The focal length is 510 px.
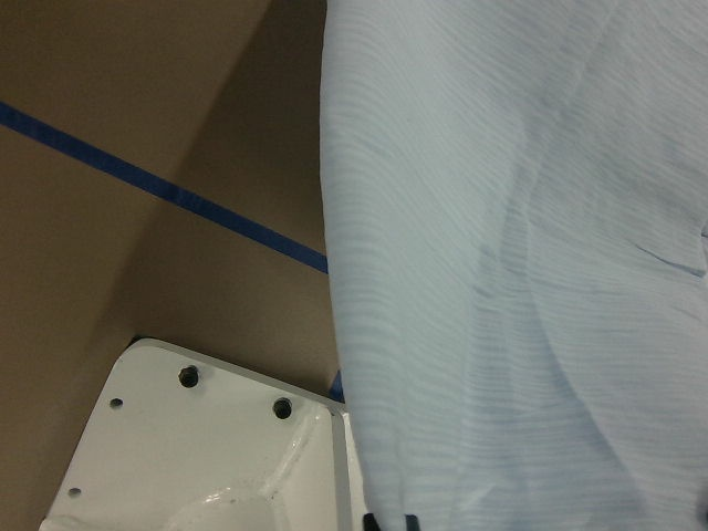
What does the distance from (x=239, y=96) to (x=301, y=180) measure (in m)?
0.056

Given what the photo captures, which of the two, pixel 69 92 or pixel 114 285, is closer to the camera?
pixel 69 92

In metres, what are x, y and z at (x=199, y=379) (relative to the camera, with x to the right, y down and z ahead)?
(-0.089, 0.064, 0.295)

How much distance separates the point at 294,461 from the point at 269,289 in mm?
109

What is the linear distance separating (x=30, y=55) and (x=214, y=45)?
3.46 inches

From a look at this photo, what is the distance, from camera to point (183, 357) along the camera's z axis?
0.960 ft

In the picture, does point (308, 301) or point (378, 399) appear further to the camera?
point (308, 301)

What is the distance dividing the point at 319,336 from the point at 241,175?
0.108 metres

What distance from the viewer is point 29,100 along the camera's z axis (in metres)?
0.253

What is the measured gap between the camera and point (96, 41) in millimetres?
256

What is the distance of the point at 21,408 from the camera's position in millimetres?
282

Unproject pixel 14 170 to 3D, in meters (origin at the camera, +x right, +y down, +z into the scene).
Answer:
(-0.170, -0.049, 0.257)

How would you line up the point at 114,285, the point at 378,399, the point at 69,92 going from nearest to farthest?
1. the point at 378,399
2. the point at 69,92
3. the point at 114,285

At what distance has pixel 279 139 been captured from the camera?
289 millimetres

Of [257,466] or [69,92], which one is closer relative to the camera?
[69,92]

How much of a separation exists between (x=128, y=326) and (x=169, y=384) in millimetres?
40

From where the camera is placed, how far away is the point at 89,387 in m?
0.288

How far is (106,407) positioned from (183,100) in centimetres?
17.3

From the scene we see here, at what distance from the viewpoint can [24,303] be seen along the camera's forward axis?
0.889ft

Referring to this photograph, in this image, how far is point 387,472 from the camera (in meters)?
0.151

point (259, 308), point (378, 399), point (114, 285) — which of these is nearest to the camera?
point (378, 399)

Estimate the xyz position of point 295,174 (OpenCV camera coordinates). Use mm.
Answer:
(-34, -54, 295)

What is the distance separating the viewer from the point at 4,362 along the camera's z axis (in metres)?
0.275
